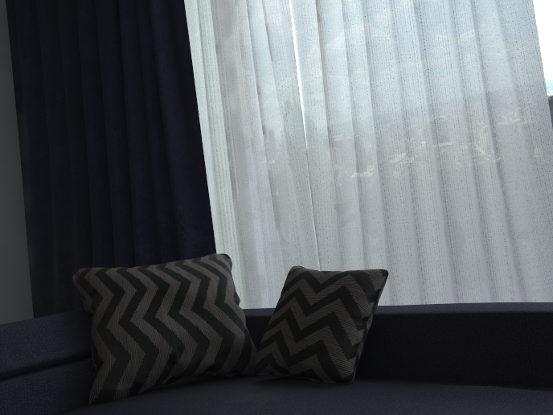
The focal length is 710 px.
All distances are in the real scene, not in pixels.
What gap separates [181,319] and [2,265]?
2.39 meters

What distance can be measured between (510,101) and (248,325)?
1.29 metres

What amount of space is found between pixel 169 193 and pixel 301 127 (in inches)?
36.1

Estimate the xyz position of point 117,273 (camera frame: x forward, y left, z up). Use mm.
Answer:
(2538, 558, -229)

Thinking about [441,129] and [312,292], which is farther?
[441,129]

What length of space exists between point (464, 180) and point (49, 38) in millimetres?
2771

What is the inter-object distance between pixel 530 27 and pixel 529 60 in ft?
0.39

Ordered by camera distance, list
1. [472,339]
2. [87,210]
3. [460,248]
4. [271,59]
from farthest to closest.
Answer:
[87,210], [271,59], [460,248], [472,339]

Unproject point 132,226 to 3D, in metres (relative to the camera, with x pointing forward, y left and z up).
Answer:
(3.96, 0.79, -0.10)

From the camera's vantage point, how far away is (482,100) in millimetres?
2719

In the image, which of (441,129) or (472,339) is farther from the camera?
(441,129)

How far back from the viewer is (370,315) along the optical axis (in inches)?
87.7

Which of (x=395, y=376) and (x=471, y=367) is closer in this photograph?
(x=471, y=367)

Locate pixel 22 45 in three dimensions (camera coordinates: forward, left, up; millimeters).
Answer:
(4446, 1586, 1015)

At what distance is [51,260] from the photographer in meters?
4.45

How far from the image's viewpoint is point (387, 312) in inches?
89.6

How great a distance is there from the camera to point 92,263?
4.20 metres

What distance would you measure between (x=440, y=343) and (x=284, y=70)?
163 centimetres

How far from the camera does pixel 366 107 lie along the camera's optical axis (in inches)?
120

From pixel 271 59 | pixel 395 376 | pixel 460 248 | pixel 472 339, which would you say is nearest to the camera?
pixel 472 339

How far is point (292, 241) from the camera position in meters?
3.32

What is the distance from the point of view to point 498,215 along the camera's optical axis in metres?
2.70

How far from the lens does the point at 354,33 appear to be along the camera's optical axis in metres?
3.05
